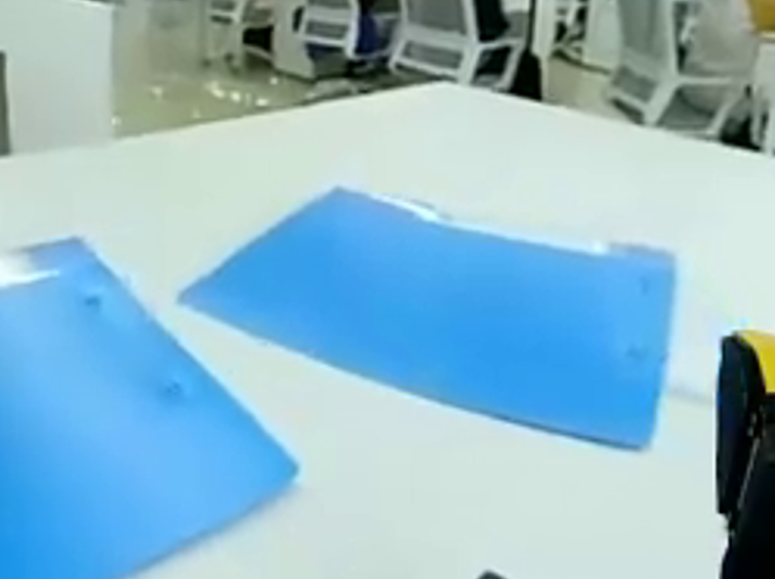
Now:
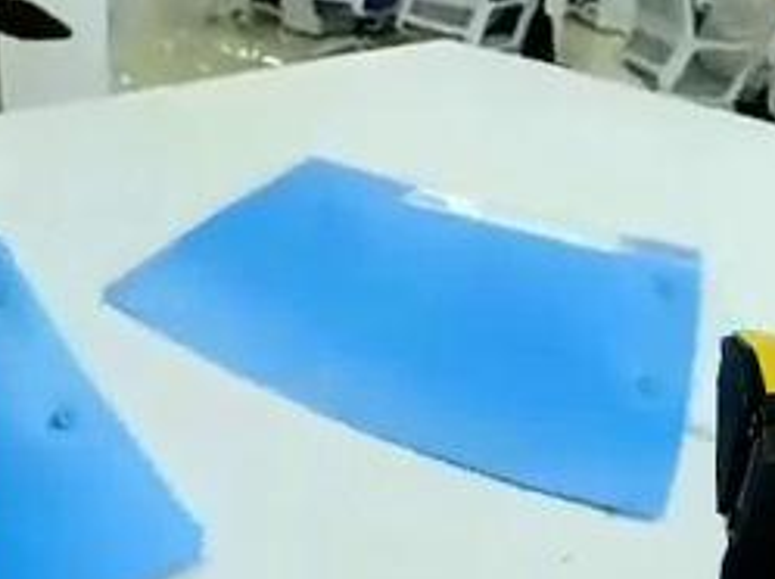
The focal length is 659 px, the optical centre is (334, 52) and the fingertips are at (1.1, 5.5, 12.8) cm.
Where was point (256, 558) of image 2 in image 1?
[339, 483]
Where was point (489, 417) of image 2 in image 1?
[508, 379]
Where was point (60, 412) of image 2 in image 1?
[169, 383]
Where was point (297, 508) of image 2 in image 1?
[366, 447]
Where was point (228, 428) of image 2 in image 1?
[301, 393]
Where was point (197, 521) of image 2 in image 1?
[293, 459]
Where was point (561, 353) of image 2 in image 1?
[563, 332]
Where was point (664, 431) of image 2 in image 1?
[647, 387]
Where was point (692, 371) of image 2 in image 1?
[669, 343]
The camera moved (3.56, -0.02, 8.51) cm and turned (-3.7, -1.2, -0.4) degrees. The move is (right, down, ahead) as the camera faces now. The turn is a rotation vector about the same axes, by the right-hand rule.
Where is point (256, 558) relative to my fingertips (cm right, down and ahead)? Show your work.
In image 1: (339, 483)
Lens distortion: too large to triangulate
Depth by eye ≈ 19.3 cm
Right of the camera ≈ -3.0 cm
Down from the camera ≈ 19.2 cm
From the fingertips = (right, down, depth) - fingertips = (-3.0, 19.2, 19.3) - (1.1, 5.5, 12.8) = (-4.1, 13.7, 6.5) cm
Is that point where the fingertips would close? no
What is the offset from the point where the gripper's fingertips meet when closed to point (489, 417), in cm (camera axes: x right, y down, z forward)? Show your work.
In image 1: (508, 379)
Lens distortion: significant, but it mostly cancels in the depth
Without the rotation = (508, 379) rotated by (3.7, 1.2, 0.4) degrees = (515, 330)
Shift in y = 330 - 417 = -87 px
Pixels from centre = 330 - 52 = 278 px
Depth = (focal length · move down - pixels from centre · move ahead) / shift = (659 · (-0.02) - 278 · 8.51) / (-87) = (-13.18 - 2365.78) / (-87) = -2378.96 / (-87) = 27.3 cm
Right of the camera ≈ 7.4 cm
Down from the camera ≈ 17.4 cm
From the fingertips = (right, down, depth) - fingertips = (7.4, 17.4, 27.3) - (1.1, 5.5, 12.8) = (6.3, 11.9, 14.5) cm
Is that point where the fingertips would close? no
